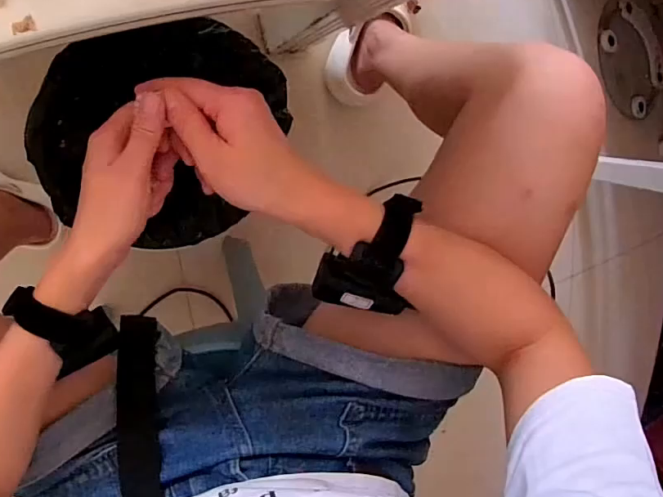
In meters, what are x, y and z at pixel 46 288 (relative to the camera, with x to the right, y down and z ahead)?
(-0.177, 0.028, 0.279)

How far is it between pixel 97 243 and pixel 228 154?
0.321ft

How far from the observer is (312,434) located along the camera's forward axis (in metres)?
0.37

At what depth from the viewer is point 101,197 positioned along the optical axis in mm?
284

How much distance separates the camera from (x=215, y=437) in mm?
347

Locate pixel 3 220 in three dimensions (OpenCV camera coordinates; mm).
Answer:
(-389, -29, 510)

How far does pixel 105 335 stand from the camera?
34.2 centimetres

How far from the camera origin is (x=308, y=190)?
0.30m

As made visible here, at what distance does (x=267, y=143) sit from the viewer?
11.62 inches

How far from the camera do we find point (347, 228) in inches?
12.56

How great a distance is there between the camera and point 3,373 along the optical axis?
0.851ft

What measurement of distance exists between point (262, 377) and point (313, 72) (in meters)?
0.49

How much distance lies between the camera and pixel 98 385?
0.36 m

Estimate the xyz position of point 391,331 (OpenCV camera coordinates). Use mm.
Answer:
(49, 64, 394)
